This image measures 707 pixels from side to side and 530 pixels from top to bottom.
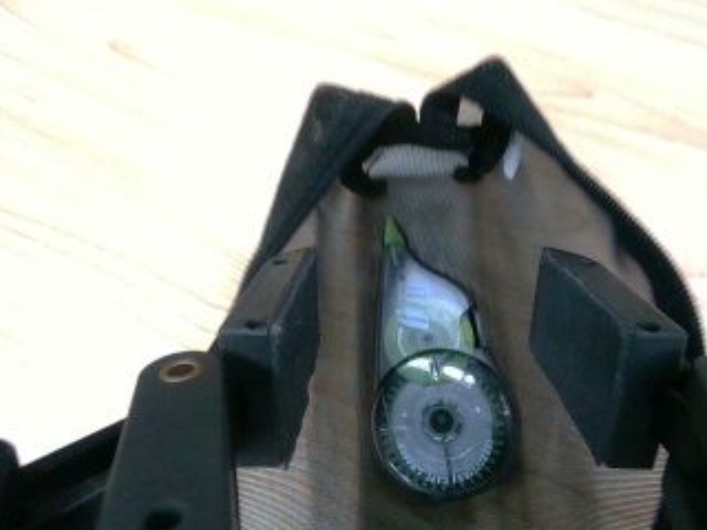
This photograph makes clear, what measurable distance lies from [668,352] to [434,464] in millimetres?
95

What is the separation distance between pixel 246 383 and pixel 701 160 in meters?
0.21

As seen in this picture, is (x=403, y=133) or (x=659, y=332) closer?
(x=659, y=332)

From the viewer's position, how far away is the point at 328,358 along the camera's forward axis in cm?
18.2

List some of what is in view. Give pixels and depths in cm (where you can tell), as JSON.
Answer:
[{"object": "clear round correction-tape dispenser", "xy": [440, 391]}, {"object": "black zip pouch", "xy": [575, 208], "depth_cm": 19.1}]

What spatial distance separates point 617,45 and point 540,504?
0.20 metres

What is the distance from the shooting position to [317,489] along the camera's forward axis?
16.6 cm

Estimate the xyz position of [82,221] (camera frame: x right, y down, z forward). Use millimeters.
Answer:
(-122, -20, 223)

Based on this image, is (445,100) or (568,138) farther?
(568,138)

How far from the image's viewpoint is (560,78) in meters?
0.22

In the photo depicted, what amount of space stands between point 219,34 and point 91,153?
0.296 ft

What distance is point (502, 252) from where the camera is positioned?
188 mm

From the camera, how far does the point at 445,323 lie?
6.46 inches

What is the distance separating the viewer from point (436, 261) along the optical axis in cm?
19.0

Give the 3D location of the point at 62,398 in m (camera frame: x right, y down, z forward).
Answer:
(-0.113, 0.052, 0.192)

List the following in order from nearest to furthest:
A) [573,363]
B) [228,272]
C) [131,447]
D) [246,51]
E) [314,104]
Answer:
1. [131,447]
2. [573,363]
3. [314,104]
4. [228,272]
5. [246,51]

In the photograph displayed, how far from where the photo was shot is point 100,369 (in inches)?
7.65

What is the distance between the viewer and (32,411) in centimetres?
19.2
